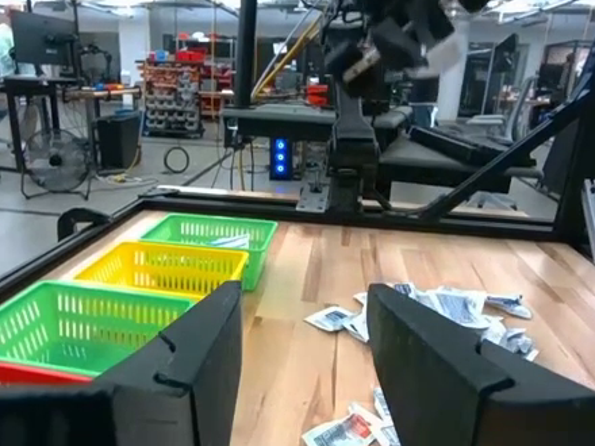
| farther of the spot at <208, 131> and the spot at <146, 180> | spot at <208, 131> |
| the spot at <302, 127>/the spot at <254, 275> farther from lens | spot at <302, 127> |
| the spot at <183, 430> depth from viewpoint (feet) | 0.2 |
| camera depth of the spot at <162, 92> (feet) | 14.7 |
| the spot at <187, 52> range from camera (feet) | 14.5 |
